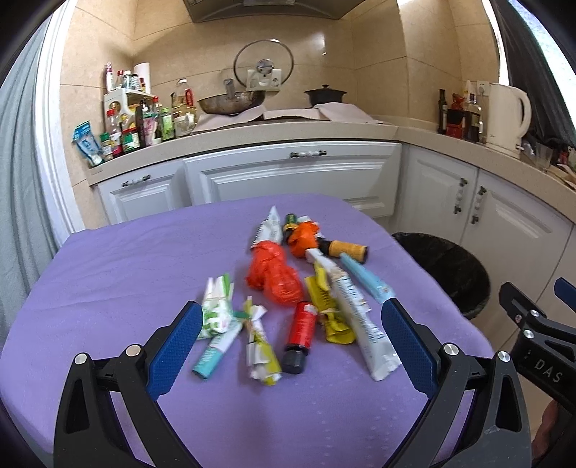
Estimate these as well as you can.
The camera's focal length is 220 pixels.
Query: Can I get the width of the orange-red plastic bag near <270, 275>?
Result: 5.0 cm
Query: Not the pixel distance, the real one: how far is the black cap near <295, 358> from the light blue tube near <378, 289>?
Result: 12.8 cm
Query: Compute the depth of the light blue tube near <378, 289> in camera coordinates.
Result: 23.7 cm
